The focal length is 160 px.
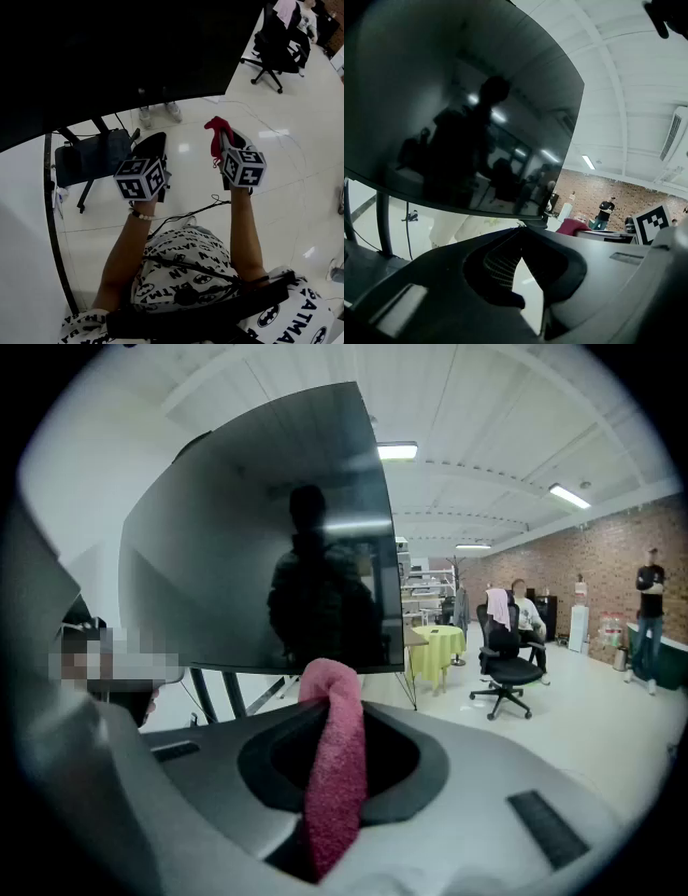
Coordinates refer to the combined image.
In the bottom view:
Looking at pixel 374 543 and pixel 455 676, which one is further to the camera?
pixel 455 676

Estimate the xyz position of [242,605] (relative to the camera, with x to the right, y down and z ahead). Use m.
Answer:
(-0.203, -0.027, 0.284)

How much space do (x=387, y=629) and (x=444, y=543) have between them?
15.020 feet

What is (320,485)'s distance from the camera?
24.5 cm

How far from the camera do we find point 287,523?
25.9 centimetres

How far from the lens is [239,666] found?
29.7 cm

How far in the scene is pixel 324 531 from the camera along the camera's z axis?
0.252m

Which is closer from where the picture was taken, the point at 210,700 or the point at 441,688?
the point at 210,700

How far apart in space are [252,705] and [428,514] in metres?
4.103

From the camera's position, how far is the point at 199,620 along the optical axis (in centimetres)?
30.4

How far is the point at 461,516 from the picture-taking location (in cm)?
251.8

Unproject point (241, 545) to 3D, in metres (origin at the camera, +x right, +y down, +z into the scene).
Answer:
(-0.211, -0.148, 0.274)

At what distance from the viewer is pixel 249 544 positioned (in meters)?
0.272

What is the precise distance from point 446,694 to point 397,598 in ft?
6.384

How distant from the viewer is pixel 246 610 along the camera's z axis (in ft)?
0.929

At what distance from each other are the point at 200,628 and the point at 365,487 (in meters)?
0.456

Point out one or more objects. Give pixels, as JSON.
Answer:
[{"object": "red cloth", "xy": [336, 791]}]

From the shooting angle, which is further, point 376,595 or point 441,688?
point 441,688
